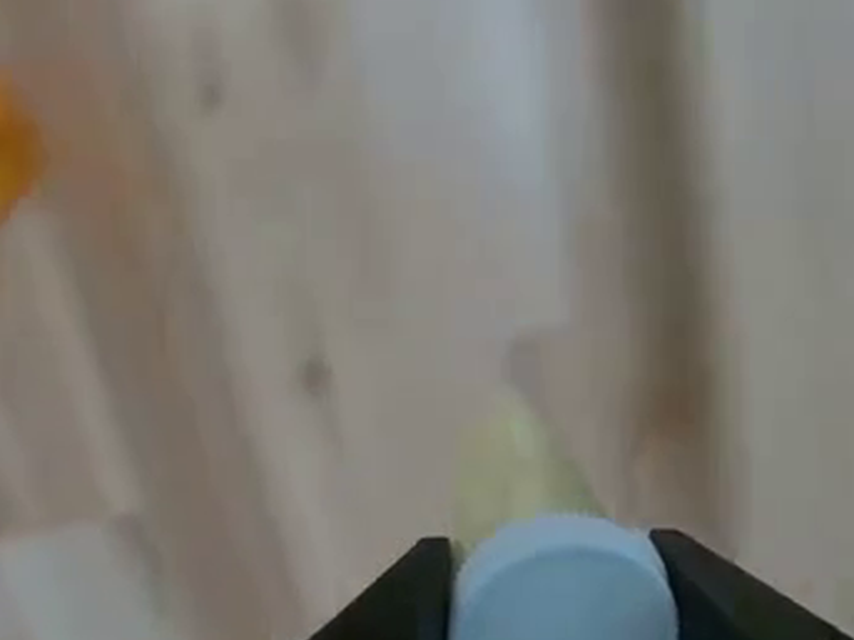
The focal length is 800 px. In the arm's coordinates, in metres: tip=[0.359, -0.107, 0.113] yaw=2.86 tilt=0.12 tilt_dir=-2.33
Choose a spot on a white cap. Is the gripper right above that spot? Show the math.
White cap: at (563, 616)
Where the gripper would land: (541, 568)
Error right in the image: about -0.001 m
Error up in the image: about 0.005 m, after correcting for the viewing angle (in raw pixels, the point is below the landing spot)
Image right, in the arm's axes = (cos(yaw), sin(yaw)) = (cos(2.86), sin(2.86)) = (-0.961, 0.278)
Image up, in the arm's axes = (-sin(yaw), cos(yaw)) = (-0.278, -0.961)
Move = error right * image right + error up * image up = -0.001 * (-0.961, 0.278) + 0.005 * (-0.278, -0.961) = (0.000, -0.005) m
Goal = tip + move = (0.359, -0.107) + (0.000, -0.005) = (0.359, -0.112) m
Length of the move = sqrt(0.000^2 + (-0.005)^2) = 0.005 m
Lined up (within 0.02 m)? 0.005 < 0.02, so yes
